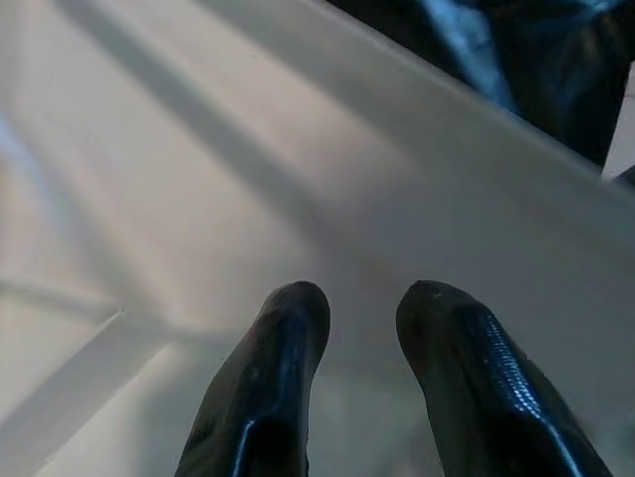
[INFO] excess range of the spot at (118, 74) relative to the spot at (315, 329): 93 mm.
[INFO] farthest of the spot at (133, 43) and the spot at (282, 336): The spot at (133, 43).
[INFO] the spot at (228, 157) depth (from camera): 152 mm.
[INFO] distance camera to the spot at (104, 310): 153 mm.
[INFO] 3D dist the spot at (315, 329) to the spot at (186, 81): 124 mm.
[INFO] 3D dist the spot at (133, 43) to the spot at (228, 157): 76 mm.
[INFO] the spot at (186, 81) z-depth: 167 mm.
